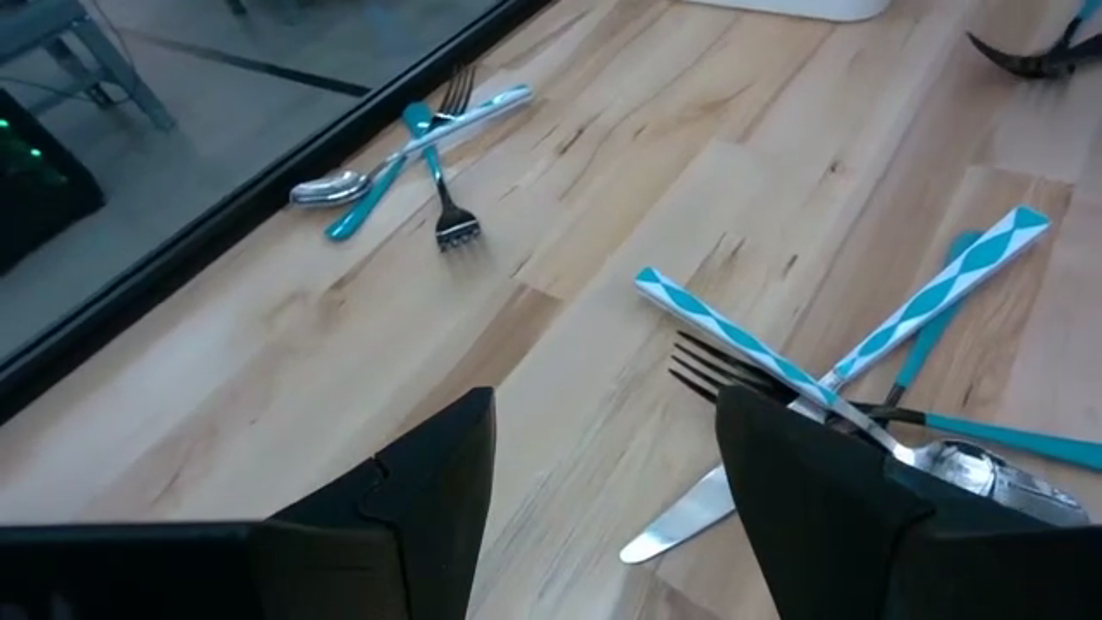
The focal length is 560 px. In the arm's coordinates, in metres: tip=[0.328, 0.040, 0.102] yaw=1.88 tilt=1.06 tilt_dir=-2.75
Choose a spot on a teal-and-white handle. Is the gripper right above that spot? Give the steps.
Teal-and-white handle: pixel (1020, 229)
Where the gripper would land: (637, 579)
Error right in the picture ≈ 0.177 m
Error up in the picture ≈ 0.124 m
Picture right, in the arm's axes = (cos(yaw), sin(yaw)) = (cos(1.88), sin(1.88)) = (-0.304, 0.953)
Picture up, in the arm's axes = (-sin(yaw), cos(yaw)) = (-0.953, -0.304)
Move = error right * picture right + error up * picture up = 0.177 * (-0.304, 0.953) + 0.124 * (-0.953, -0.304) = (-0.172, 0.131) m
Goal = tip + move = (0.328, 0.040) + (-0.172, 0.131) = (0.156, 0.171) m
Length of the move = sqrt((-0.172)^2 + 0.131^2) = 0.216 m
Lined up (within 0.02 m)? 0.216 >= 0.02, so no
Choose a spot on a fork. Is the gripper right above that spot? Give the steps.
Fork: pixel (736, 372)
Where the gripper would land: (637, 579)
Error right in the picture ≈ 0.050 m
Error up in the picture ≈ 0.077 m
Picture right, in the arm's axes = (cos(yaw), sin(yaw)) = (cos(1.88), sin(1.88)) = (-0.304, 0.953)
Picture up, in the arm's axes = (-sin(yaw), cos(yaw)) = (-0.953, -0.304)
Move = error right * picture right + error up * picture up = 0.050 * (-0.304, 0.953) + 0.077 * (-0.953, -0.304) = (-0.089, 0.024) m
Goal = tip + move = (0.328, 0.040) + (-0.089, 0.024) = (0.239, 0.064) m
Length of the move = sqrt((-0.089)^2 + 0.024^2) = 0.092 m
Lined up (within 0.02 m)? 0.092 >= 0.02, so no
